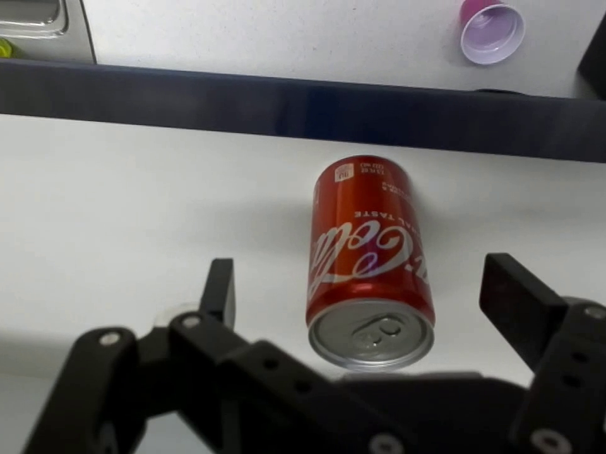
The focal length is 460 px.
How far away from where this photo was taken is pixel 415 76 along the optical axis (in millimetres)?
912

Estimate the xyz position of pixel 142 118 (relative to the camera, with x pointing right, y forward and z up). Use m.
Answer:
(-0.092, 0.258, 0.062)

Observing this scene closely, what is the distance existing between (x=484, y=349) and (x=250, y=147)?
10.05 inches

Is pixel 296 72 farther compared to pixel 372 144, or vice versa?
pixel 296 72

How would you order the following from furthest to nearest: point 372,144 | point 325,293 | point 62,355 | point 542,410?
point 62,355 → point 372,144 → point 325,293 → point 542,410

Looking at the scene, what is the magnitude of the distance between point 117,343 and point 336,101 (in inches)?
8.70

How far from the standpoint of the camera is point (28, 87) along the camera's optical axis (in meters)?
0.277

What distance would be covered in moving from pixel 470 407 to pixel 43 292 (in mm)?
374

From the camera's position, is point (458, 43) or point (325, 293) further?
point (458, 43)

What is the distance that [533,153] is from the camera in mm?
255

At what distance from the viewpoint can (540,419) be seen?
0.077 metres

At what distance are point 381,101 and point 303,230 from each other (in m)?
0.095

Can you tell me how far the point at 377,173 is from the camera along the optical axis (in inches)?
9.74

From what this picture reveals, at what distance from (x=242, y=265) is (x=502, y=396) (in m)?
0.253

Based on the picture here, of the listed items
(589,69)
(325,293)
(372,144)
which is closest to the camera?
(325,293)

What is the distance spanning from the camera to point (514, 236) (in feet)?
0.971

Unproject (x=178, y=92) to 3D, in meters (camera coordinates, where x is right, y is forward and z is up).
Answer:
(-0.078, 0.284, 0.085)

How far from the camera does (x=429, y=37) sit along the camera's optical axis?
0.857 metres

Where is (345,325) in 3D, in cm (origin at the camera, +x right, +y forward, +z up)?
(1.8, 20.5, -4.3)

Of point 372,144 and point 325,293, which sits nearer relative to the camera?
point 325,293

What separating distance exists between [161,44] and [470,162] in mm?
796

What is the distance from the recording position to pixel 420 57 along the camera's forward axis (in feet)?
2.902

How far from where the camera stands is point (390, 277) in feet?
0.648
